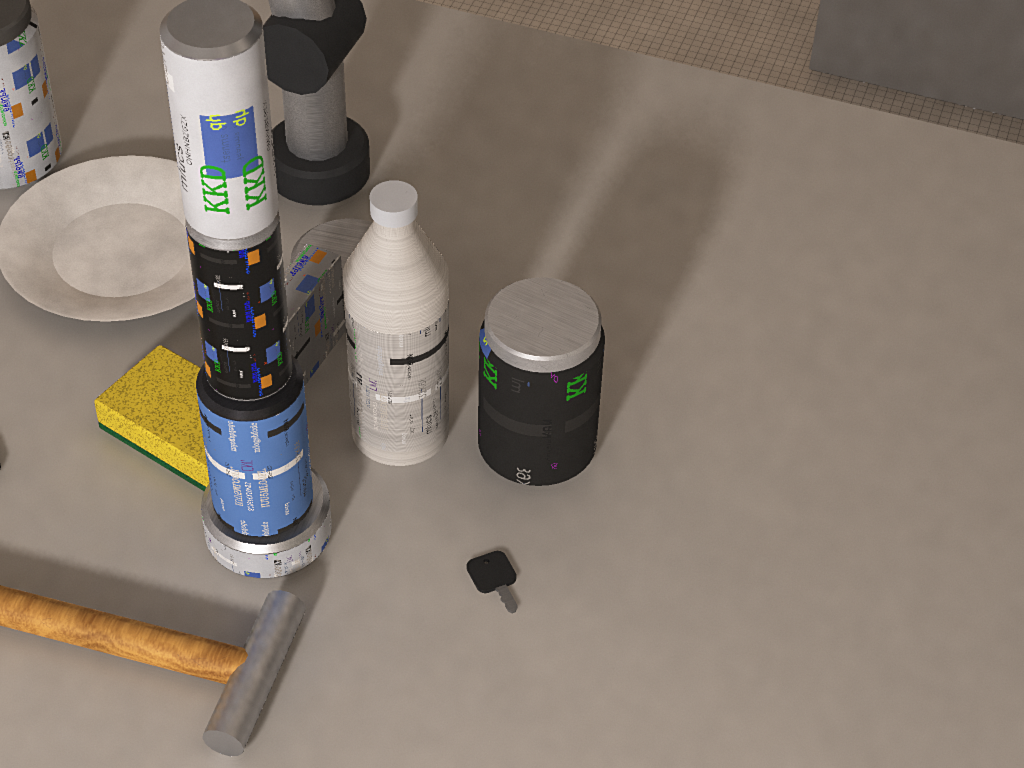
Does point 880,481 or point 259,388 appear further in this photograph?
point 880,481

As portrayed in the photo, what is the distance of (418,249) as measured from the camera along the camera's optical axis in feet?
4.094

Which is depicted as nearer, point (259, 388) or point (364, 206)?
point (259, 388)

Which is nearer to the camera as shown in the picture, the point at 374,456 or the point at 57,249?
the point at 374,456

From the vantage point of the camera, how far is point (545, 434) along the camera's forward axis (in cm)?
131.2

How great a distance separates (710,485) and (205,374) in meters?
0.369

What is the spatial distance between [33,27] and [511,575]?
0.564m

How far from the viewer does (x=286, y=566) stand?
4.231 ft

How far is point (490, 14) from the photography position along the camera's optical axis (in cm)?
294.5

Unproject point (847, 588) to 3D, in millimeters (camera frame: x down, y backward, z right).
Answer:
(136, -1305, 223)

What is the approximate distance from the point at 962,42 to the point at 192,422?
1.707 meters

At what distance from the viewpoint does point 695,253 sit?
1.520 meters

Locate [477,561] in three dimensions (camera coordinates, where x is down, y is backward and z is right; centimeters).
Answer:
(11.8, -130.9, -2.3)

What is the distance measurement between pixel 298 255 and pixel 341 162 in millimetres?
160

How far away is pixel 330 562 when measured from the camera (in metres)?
1.310

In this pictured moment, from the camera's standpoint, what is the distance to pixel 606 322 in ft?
4.815

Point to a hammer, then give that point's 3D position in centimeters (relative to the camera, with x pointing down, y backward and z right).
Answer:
(176, 652), at (16.8, -123.0, -21.0)

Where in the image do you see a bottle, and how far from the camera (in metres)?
[397,333], 1.271 metres

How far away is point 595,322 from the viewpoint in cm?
128.5
